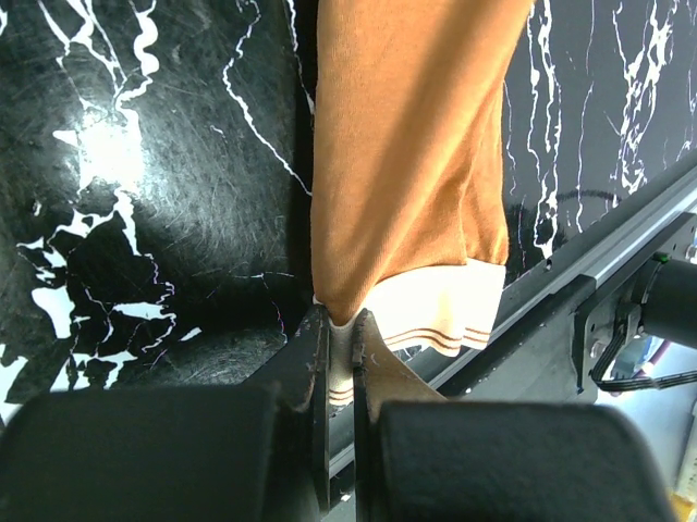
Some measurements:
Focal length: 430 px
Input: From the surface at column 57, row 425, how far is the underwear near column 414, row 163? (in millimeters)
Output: 114 mm
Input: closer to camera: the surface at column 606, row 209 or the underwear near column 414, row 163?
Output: The underwear near column 414, row 163
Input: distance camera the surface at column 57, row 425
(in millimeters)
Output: 33 mm
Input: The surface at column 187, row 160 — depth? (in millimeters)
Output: 116 mm
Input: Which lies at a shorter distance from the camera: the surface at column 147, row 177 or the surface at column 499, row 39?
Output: The surface at column 147, row 177
